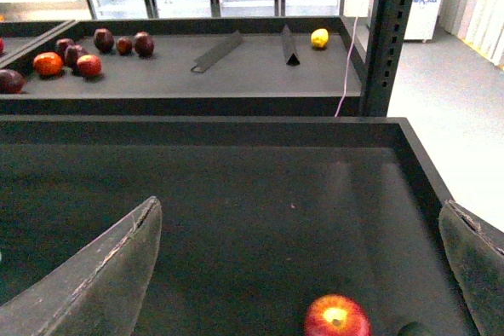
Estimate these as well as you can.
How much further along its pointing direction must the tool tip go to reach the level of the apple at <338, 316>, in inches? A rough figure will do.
around 7 in
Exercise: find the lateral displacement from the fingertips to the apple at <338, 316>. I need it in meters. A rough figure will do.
right: 0.07 m
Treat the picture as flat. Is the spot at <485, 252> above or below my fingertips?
below
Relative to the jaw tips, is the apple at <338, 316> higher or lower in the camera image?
lower
